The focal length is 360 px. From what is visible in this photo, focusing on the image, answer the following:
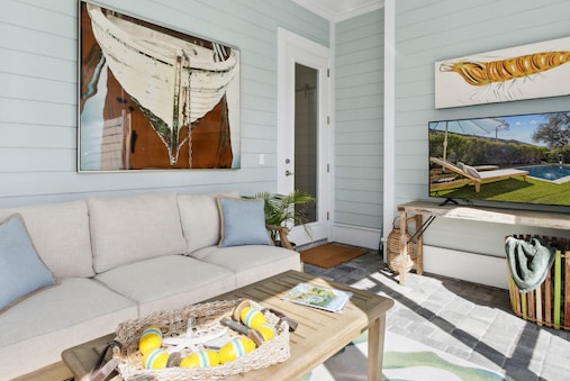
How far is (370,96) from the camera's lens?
14.6 ft

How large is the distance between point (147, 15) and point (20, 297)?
2241mm

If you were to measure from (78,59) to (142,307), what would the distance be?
1775mm

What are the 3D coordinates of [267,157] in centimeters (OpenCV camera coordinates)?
(-20, -37, 396)

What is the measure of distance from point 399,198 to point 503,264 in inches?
44.5

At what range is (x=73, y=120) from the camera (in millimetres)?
2448

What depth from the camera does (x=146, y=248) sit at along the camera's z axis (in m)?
2.48

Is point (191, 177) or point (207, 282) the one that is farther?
point (191, 177)

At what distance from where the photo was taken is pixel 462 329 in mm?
2549

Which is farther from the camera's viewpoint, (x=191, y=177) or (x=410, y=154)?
(x=410, y=154)

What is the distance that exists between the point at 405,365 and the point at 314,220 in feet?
8.86

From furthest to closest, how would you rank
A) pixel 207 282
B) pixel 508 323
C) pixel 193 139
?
pixel 193 139, pixel 508 323, pixel 207 282

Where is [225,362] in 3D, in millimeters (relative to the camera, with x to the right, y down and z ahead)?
(-201, 573, 1227)

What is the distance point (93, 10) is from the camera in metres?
2.47

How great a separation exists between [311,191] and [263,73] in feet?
5.30

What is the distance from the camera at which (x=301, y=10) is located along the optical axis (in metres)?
4.28

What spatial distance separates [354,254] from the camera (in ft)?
14.2

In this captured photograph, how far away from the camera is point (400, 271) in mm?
3401

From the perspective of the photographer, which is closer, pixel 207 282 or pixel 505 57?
pixel 207 282

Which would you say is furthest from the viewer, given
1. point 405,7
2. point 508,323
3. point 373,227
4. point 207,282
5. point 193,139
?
point 373,227

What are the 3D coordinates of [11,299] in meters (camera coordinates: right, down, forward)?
(-1.27, 0.51, 1.65)

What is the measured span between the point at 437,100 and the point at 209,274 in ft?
9.18

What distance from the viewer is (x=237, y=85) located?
11.7 feet
